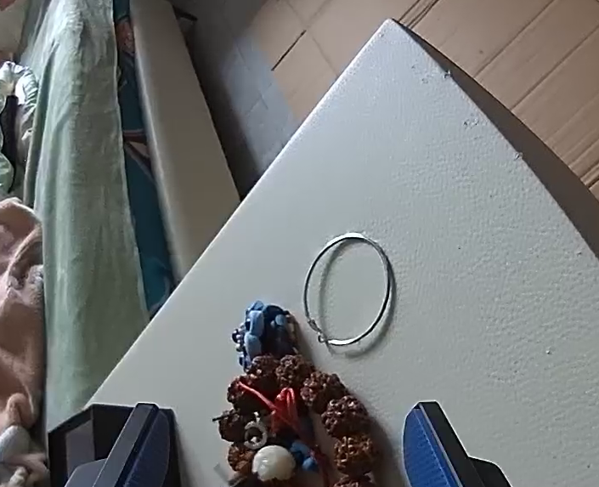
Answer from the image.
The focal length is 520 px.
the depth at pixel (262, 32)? About 1242 mm.
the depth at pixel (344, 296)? About 239 mm.
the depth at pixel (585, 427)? About 142 mm.
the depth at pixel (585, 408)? About 143 mm.
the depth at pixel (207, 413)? About 305 mm.
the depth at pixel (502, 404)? About 168 mm.
